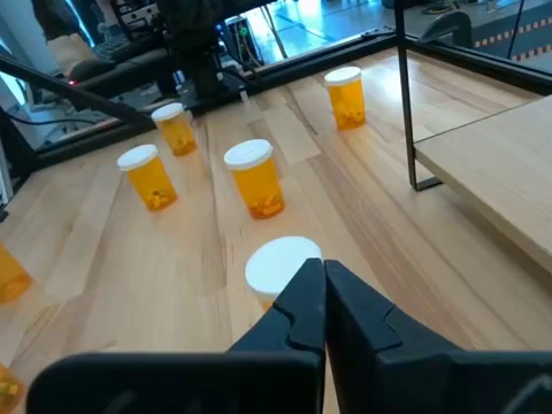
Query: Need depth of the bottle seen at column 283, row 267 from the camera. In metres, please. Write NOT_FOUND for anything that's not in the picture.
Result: around 0.21 m
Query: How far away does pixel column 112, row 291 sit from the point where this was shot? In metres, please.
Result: around 0.34 m
